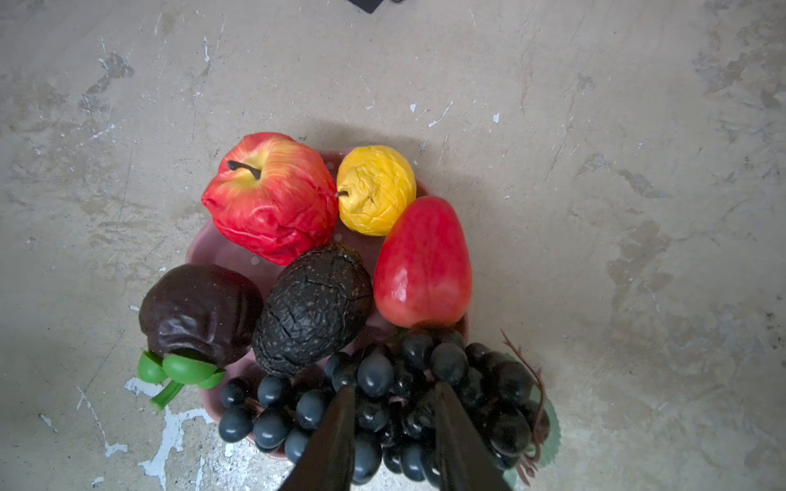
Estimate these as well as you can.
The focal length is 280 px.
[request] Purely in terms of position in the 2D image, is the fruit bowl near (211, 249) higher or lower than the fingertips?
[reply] The fruit bowl near (211, 249) is higher in the 2D image.
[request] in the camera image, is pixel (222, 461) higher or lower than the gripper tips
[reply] Pixel (222, 461) is lower in the camera image.
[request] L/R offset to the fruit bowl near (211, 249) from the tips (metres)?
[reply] Approximately 0.133 metres to the left.
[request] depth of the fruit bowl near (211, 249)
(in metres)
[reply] 0.200 metres, roughly.
